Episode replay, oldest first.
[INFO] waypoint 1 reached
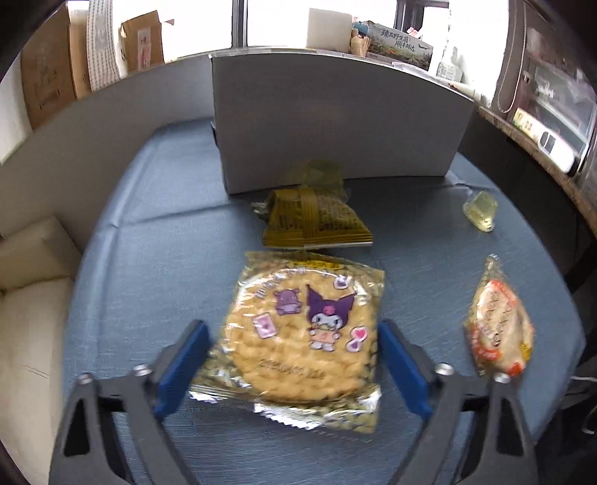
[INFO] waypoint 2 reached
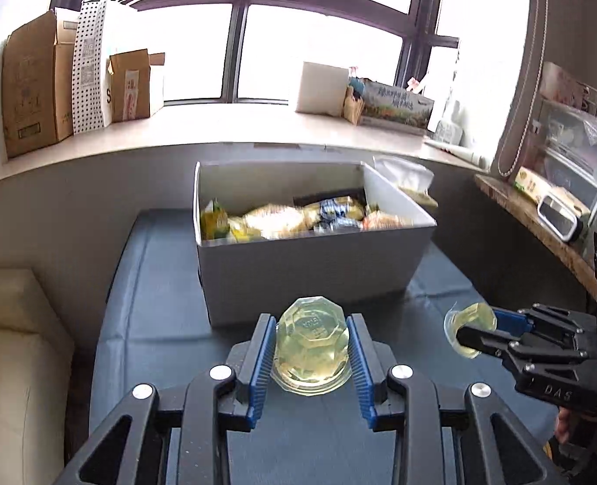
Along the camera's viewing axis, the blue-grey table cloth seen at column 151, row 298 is 12.1 inches out.
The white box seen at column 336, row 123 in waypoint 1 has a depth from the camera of 6.5 inches.
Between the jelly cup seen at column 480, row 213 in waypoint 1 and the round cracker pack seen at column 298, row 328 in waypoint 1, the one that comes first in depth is the round cracker pack.
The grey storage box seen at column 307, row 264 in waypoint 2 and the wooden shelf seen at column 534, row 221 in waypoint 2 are 23.2 inches apart.
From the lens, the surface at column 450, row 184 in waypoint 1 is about 9.5 inches away.
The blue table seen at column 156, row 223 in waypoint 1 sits 6.6 inches from the camera.
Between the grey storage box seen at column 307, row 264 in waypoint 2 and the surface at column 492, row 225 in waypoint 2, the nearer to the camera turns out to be the grey storage box seen at column 307, row 264 in waypoint 2.
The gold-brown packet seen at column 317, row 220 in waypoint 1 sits 5.3 inches from the camera.
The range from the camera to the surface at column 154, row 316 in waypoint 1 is 4.8 inches.
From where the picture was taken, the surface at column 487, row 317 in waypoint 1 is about 4.3 inches away.
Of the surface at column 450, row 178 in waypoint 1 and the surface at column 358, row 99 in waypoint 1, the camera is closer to the surface at column 358, row 99 in waypoint 1.
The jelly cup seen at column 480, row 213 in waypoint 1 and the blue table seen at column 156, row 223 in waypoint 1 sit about 12.9 inches from each other.
